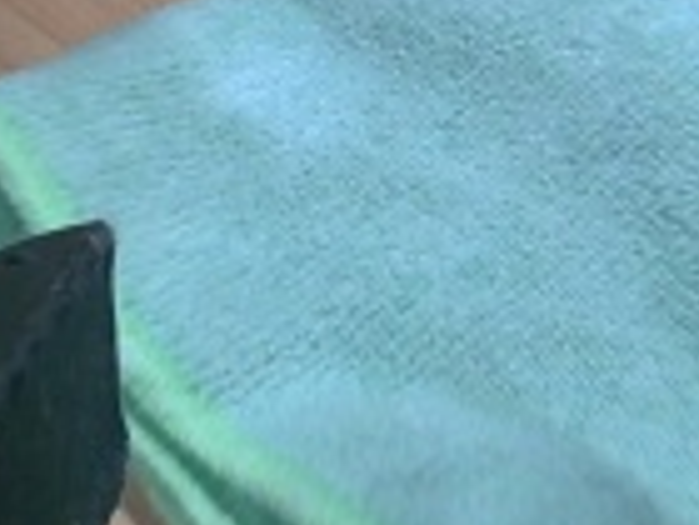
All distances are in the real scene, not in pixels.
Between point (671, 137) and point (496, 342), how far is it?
Roughly 3.9 cm in a straight line.

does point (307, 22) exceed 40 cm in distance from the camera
no

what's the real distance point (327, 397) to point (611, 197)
They're about 4.8 cm apart.

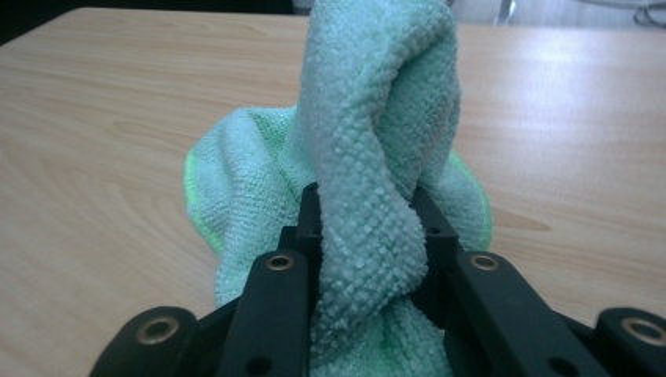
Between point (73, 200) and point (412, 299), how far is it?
Roughly 24.9 cm in a straight line.

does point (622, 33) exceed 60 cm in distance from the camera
no

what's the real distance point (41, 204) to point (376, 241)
They're about 26.5 cm apart.

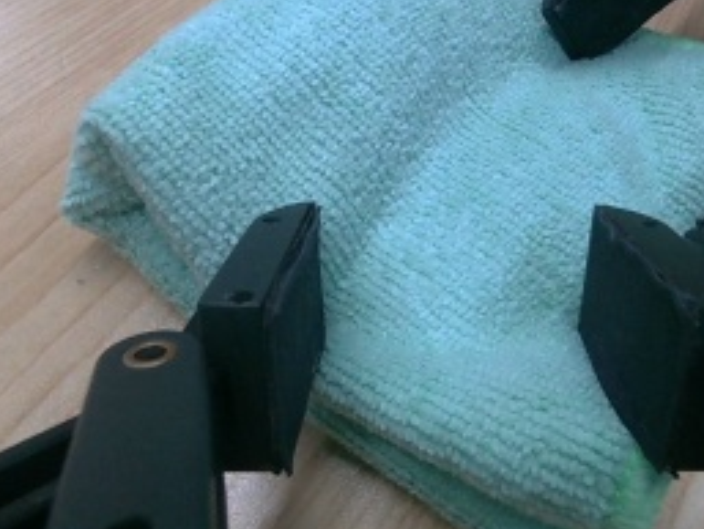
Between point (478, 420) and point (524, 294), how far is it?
Roughly 2.7 cm in a straight line.

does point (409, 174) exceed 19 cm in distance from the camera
no

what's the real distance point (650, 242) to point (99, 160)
They're about 8.8 cm apart.

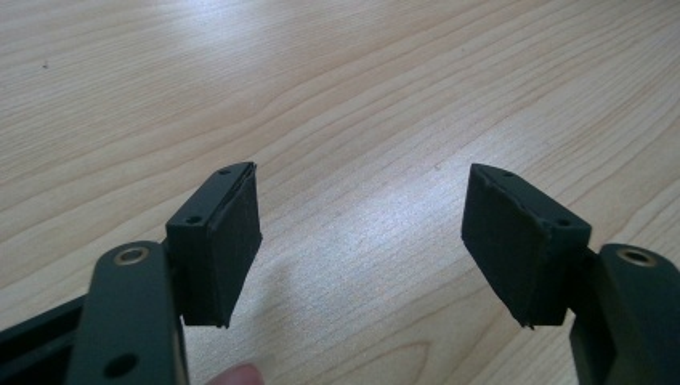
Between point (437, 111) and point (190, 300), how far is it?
Roughly 14.0 cm in a straight line.

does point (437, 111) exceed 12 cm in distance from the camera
yes

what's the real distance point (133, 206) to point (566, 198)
They're about 18.1 cm apart.

